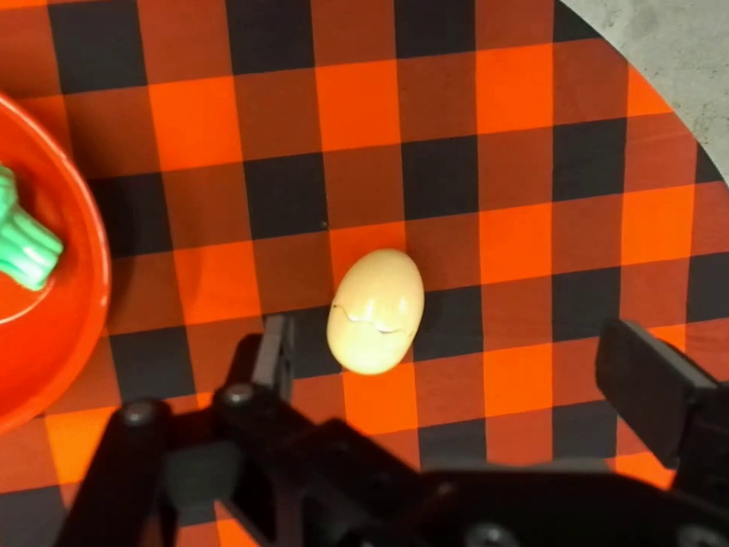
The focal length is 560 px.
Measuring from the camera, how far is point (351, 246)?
30.4 cm

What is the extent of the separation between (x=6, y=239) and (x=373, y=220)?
0.177m

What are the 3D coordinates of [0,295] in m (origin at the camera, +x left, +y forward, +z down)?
(0.191, 0.283, 0.012)

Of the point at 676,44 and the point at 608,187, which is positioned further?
the point at 676,44

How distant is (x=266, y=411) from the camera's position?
0.363 ft

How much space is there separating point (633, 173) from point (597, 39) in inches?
2.96

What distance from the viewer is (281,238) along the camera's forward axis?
0.978 ft

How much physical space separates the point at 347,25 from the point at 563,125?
12.7 cm

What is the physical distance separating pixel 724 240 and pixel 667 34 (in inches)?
34.33

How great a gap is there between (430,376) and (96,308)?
186mm

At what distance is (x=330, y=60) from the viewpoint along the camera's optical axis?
0.282 m

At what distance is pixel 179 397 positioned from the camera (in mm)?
311

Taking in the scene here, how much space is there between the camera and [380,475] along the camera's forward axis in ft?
0.288

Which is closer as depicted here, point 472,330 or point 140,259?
point 140,259

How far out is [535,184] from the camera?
0.310 metres

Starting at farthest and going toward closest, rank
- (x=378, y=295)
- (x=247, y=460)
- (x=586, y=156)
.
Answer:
(x=586, y=156), (x=378, y=295), (x=247, y=460)

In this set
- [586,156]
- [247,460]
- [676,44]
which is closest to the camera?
[247,460]

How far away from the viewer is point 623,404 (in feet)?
0.489

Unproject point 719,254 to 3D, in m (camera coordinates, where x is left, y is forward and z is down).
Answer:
(-0.207, 0.336, -0.011)

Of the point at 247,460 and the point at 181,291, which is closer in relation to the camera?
the point at 247,460

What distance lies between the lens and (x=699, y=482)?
3.49 inches

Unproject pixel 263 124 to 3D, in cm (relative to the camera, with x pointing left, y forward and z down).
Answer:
(5.2, 28.4, -7.7)

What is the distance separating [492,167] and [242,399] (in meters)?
0.229
